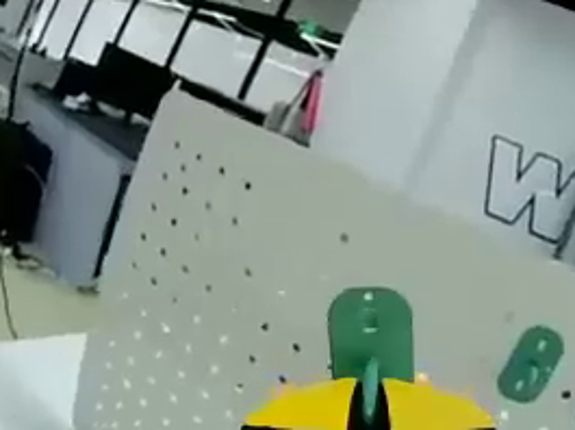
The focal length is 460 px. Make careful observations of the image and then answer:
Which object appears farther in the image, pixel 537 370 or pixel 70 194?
pixel 70 194

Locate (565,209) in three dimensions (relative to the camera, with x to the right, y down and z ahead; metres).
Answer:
(1.526, -0.002, 2.210)

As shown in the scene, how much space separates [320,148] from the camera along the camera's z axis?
2663mm

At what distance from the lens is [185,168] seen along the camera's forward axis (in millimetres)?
337

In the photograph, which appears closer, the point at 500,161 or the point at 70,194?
the point at 70,194

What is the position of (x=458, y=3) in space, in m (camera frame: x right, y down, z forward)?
(0.971, -1.232, 2.326)

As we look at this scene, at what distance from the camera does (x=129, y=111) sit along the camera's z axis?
8.745 ft

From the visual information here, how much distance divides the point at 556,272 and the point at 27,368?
1.823 ft

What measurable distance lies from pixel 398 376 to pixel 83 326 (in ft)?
6.758

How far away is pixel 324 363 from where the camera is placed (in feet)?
0.892

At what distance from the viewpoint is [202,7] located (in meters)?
4.193

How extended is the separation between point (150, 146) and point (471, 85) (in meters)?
2.575

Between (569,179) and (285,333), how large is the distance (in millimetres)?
2490

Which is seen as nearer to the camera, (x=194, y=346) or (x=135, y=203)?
(x=194, y=346)

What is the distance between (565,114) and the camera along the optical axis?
7.317ft

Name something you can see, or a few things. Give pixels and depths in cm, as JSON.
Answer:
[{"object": "green plastic hook", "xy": [365, 339], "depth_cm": 12.9}, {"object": "white perforated metal pegboard", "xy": [244, 307], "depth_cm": 30.4}]

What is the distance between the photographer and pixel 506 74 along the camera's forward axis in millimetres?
2412

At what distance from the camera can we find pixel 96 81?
2.514 meters
